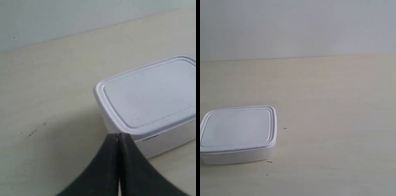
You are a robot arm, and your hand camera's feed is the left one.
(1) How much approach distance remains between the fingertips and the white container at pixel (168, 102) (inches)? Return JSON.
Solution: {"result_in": 6.5}
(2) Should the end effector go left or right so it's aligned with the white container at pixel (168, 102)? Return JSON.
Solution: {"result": "right"}
